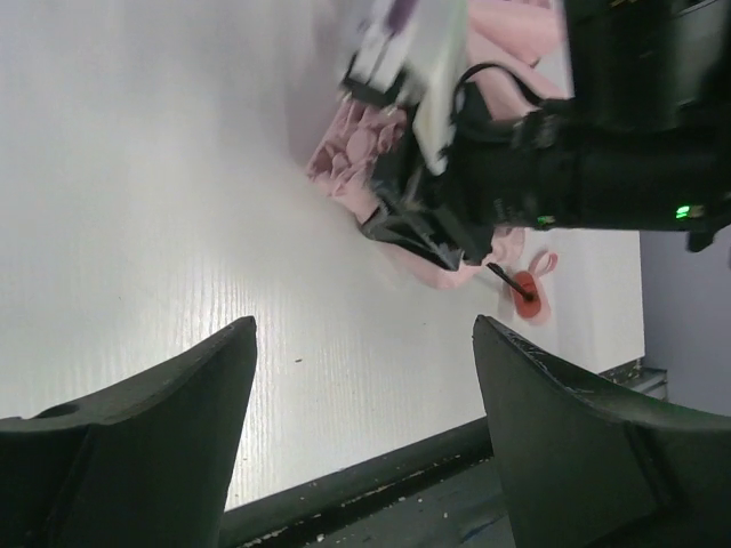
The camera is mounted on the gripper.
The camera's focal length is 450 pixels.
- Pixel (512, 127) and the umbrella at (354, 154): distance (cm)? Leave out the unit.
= 9.5
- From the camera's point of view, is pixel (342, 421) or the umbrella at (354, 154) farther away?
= pixel (342, 421)
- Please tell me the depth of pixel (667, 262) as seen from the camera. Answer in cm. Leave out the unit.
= 72.6
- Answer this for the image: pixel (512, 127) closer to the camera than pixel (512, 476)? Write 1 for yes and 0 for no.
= 0
